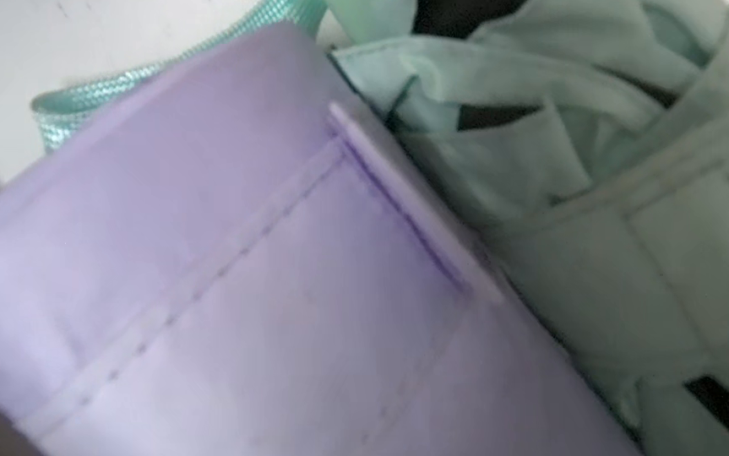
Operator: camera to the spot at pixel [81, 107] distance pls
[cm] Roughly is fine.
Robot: Roughly 10cm from the viewpoint.
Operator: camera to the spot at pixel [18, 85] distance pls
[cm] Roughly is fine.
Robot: Roughly 10cm from the viewpoint.
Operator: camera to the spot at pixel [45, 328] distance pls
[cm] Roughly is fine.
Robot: Roughly 6cm from the viewpoint.
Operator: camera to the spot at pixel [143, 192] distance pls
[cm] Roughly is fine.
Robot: Roughly 6cm from the viewpoint.
